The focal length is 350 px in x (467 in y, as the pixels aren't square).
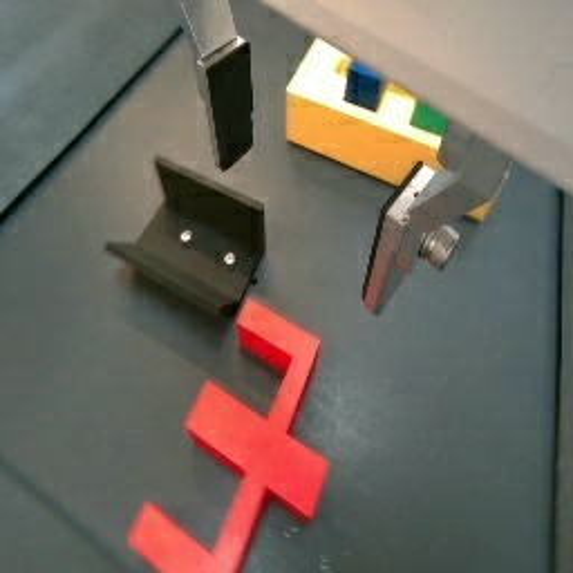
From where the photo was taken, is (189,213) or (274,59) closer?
(189,213)

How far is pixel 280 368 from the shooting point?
301mm

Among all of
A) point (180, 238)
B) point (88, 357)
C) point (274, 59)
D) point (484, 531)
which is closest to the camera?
point (484, 531)

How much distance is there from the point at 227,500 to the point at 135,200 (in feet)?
0.85

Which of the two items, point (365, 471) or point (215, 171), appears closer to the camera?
point (365, 471)

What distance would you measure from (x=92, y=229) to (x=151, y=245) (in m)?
0.07

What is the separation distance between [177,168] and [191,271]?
0.08 meters

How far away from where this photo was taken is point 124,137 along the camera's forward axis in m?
0.43

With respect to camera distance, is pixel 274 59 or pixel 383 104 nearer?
pixel 383 104

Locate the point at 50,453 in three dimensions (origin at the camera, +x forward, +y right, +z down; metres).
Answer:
(0.272, -0.181, 0.099)

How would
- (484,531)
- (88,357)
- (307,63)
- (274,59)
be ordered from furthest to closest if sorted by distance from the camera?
1. (274,59)
2. (307,63)
3. (88,357)
4. (484,531)

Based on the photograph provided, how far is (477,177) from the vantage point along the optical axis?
0.09 m

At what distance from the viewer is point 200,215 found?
1.185 ft

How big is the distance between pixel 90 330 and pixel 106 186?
141 millimetres

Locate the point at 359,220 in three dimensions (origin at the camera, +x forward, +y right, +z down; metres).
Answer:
(0.375, 0.085, -0.053)

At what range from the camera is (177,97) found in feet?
1.53

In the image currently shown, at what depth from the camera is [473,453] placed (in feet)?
0.90

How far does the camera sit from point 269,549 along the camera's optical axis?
0.803 ft

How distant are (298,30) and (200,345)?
1.372ft

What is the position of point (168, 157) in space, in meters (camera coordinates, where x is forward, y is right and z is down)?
(0.416, -0.133, -0.115)

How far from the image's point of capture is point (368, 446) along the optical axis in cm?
27.5

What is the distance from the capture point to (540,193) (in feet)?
1.29

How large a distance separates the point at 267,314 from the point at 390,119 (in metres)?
0.21
